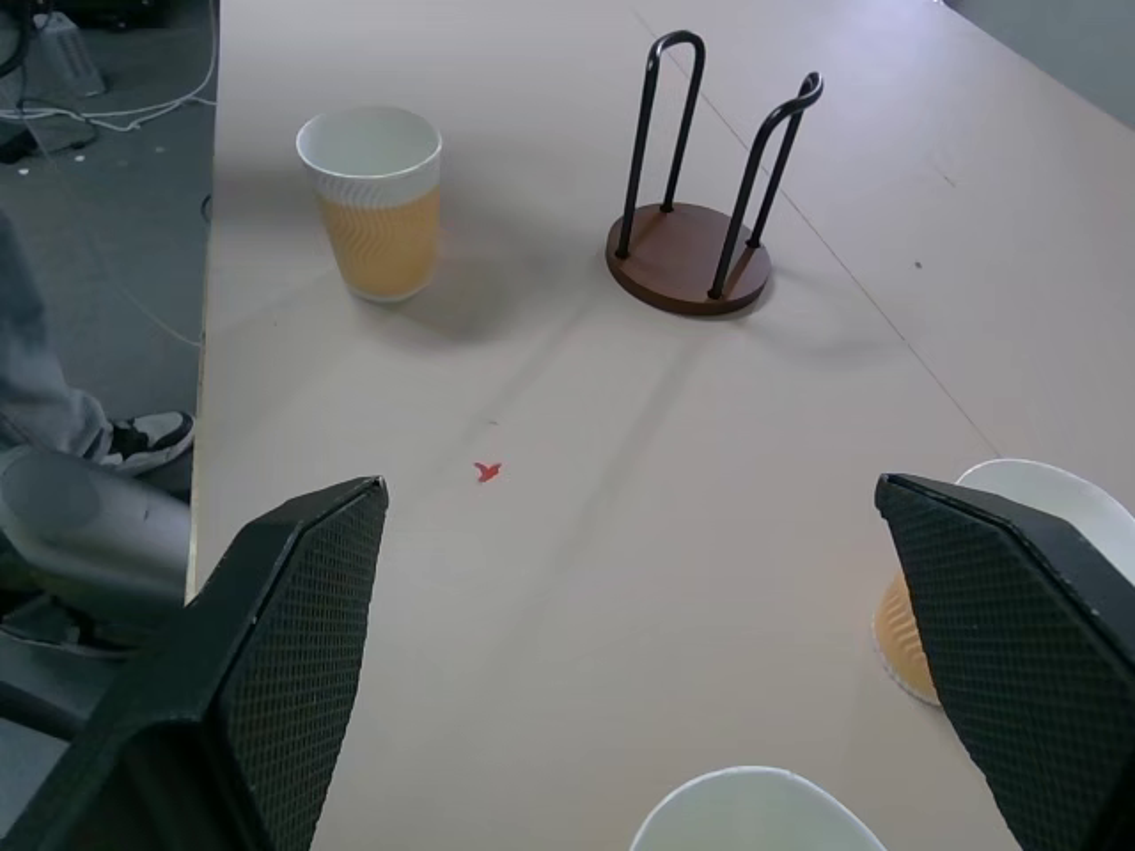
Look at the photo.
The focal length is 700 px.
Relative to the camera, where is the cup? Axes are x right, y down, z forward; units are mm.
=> -101, -146, 382
